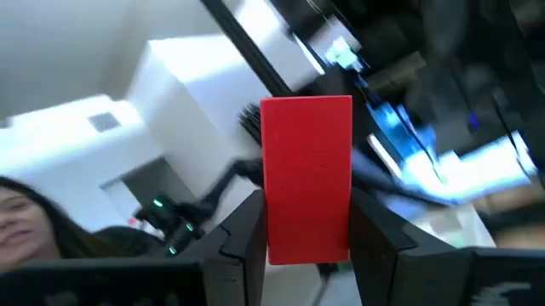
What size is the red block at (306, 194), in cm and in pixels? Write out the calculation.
Actual size ≈ 5.8 cm
Edges: (306, 97), (306, 263)
Size in the image = 263 − 97 = 166 px
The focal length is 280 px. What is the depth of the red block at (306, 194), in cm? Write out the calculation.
Depth = focal length × actual size ÷ size in the image = 280 × 5.8 ÷ 166 = 9.8 cm
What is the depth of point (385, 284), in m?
0.067
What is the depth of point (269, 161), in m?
0.092
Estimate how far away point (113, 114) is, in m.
3.658
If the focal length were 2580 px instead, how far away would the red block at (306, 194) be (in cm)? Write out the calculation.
Depth = focal length × actual size ÷ size in the image = 2580 × 5.8 ÷ 166 = 90.1 cm
